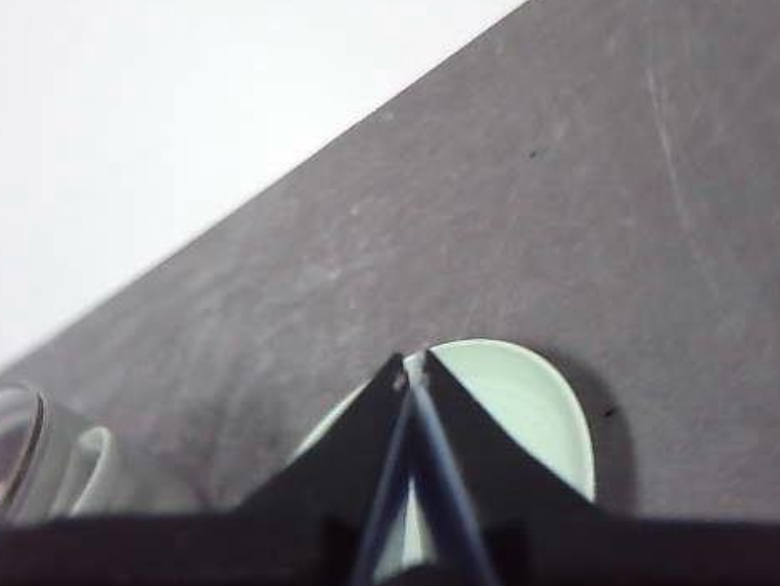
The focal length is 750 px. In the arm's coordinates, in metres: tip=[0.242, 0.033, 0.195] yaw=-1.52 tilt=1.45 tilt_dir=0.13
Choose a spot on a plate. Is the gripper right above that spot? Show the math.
Plate: pixel (525, 412)
Spot straight below the gripper: below the picture
Gap right in the picture ≈ -0.044 m
Gap up in the picture ≈ 0.163 m
Picture right, in the arm's axes = (cos(yaw), sin(yaw)) = (cos(-1.52), sin(-1.52)) = (0.051, -0.999)
Picture up, in the arm's axes = (-sin(yaw), cos(yaw)) = (0.999, 0.051)
Move = gap right * picture right + gap up * picture up = -0.044 * (0.051, -0.999) + 0.163 * (0.999, 0.051) = (0.161, 0.052) m
New position = tip + move = (0.242, 0.033) + (0.161, 0.052) = (0.403, 0.085) m
Distance to move = sqrt(0.161^2 + 0.052^2) = 0.169 m
Lined up (within 0.02 m)? 0.169 >= 0.02, so no
